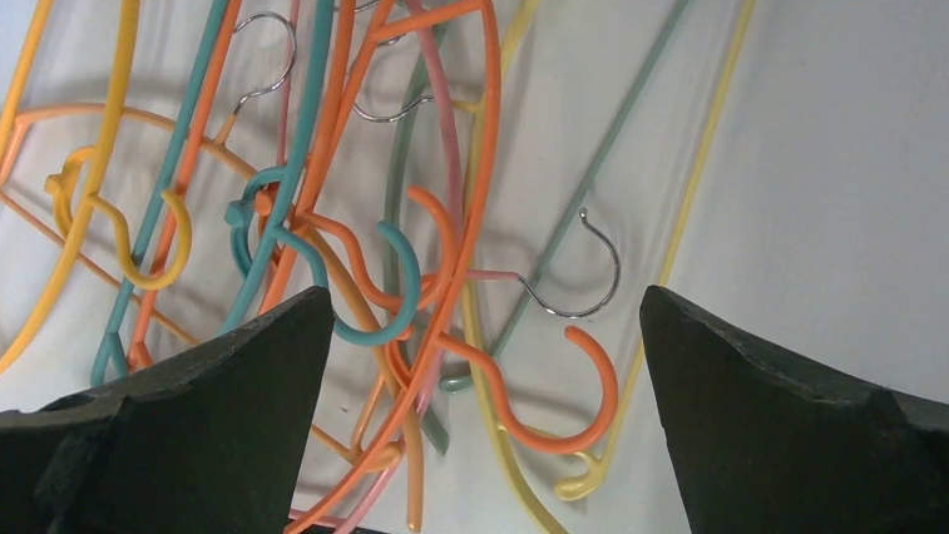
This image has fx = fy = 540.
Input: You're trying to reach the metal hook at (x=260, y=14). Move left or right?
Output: For the metal hook at (x=260, y=14), it's left.
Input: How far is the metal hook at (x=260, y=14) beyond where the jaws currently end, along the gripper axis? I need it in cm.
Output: Roughly 22.3 cm ahead of the tips.
